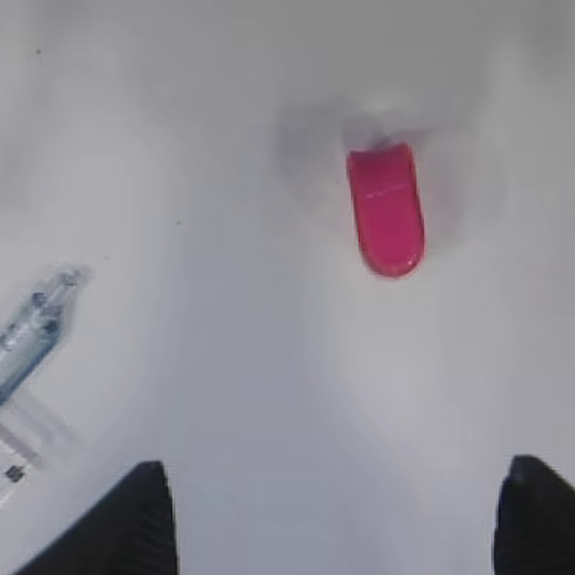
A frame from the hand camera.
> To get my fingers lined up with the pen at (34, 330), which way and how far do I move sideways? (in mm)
95 millimeters to the left
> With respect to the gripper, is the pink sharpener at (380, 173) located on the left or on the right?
right
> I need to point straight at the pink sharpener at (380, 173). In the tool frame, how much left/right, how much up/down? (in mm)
17 millimeters to the right and 24 millimeters up
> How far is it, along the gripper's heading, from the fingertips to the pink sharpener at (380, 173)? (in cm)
approximately 11.2 centimeters
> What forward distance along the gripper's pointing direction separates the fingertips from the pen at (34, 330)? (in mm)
approximately 126 millimeters
